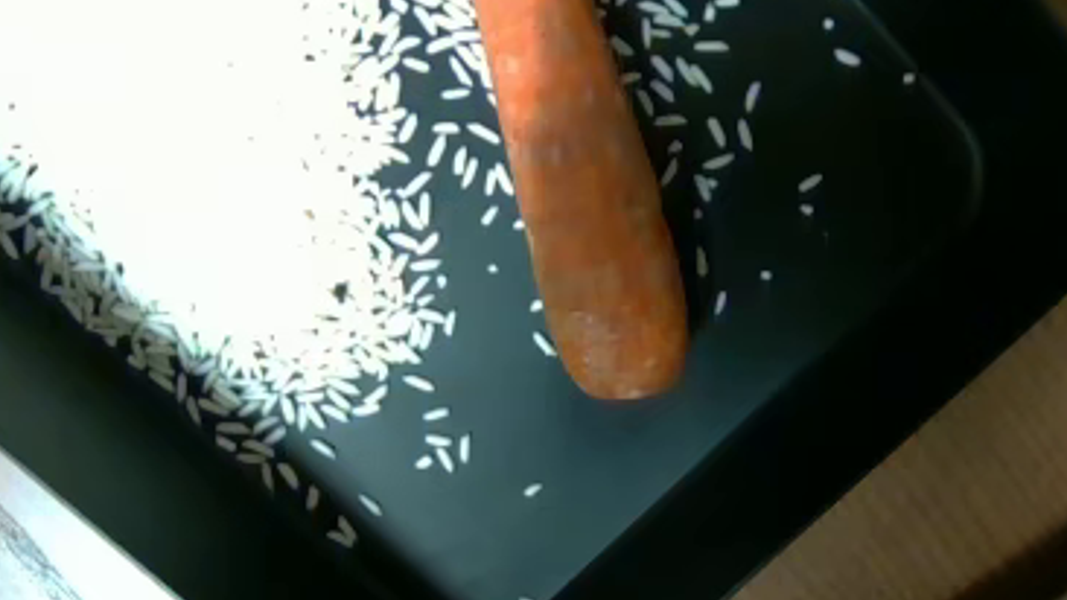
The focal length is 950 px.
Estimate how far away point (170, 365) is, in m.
0.204
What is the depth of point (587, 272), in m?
0.182
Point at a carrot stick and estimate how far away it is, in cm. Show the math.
Location: (587, 193)
Edges: (502, 129), (626, 98)
Apparent span = √((626 − 502)² + (129 − 98)²) = 128 px
Actual span ≈ 2.5 cm
Depth = focal length × actual span ÷ apparent span = 950 × 2.5 ÷ 128 = 18.6 cm
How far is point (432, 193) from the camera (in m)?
0.200
